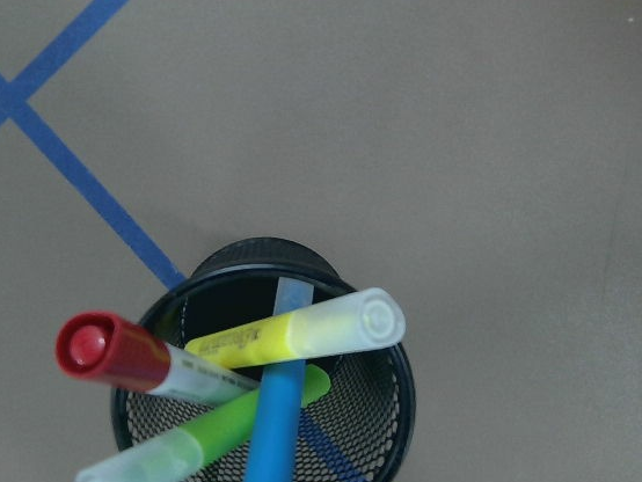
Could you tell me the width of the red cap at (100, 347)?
0.6 inches

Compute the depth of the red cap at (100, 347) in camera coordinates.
4.7 inches

